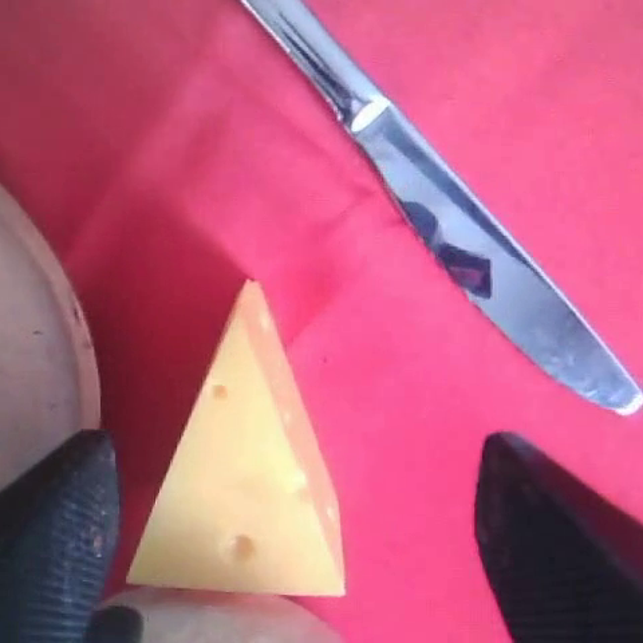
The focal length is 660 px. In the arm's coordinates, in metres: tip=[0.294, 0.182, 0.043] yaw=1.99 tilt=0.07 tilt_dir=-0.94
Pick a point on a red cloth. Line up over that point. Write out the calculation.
Red cloth: pixel (180, 164)
Spot straight below the gripper: (301, 377)
Error right in the image ≈ -0.030 m
Error up in the image ≈ 0.045 m
Image right, in the arm's axes = (cos(yaw), sin(yaw)) = (cos(1.99), sin(1.99)) = (-0.407, 0.913)
Image up, in the arm's axes = (-sin(yaw), cos(yaw)) = (-0.913, -0.407)
Move = error right × image right + error up × image up = -0.030 × (-0.407, 0.913) + 0.045 × (-0.913, -0.407) = (-0.029, -0.046) m
New position = tip + move = (0.294, 0.182) + (-0.029, -0.046) = (0.265, 0.136) m
Distance to move = √((-0.029)² + (-0.046)²) = 0.054 m
Already lined up (within 0.02 m)? 0.054 ≥ 0.02, so no
